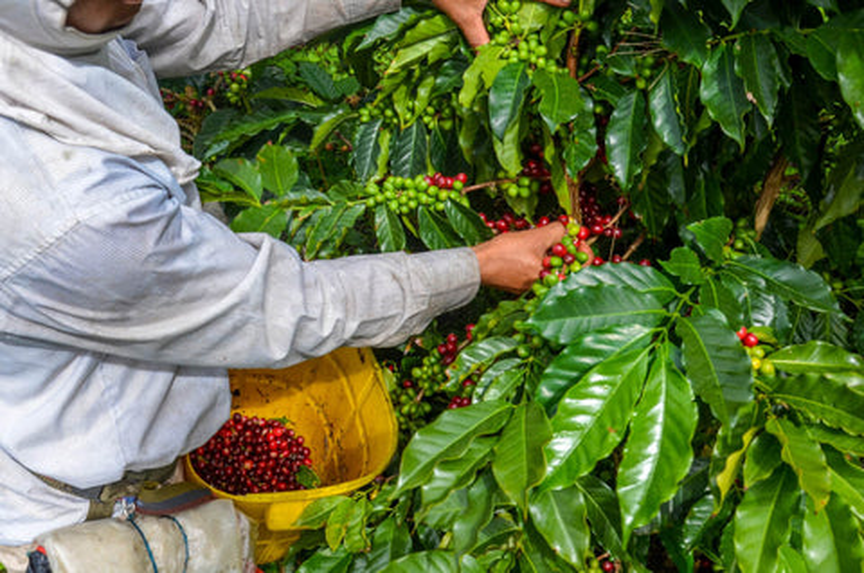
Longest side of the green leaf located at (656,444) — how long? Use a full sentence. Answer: The longest visible dimension of the green leaf located at (656,444) is 0.18 m.
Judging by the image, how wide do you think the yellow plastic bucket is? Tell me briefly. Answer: The yellow plastic bucket has a width of 0.34 m.
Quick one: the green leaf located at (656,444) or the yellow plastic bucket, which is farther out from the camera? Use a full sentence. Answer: Of the yellow plastic bucket and the green leaf located at (656,444), the one sitting further away is the yellow plastic bucket.
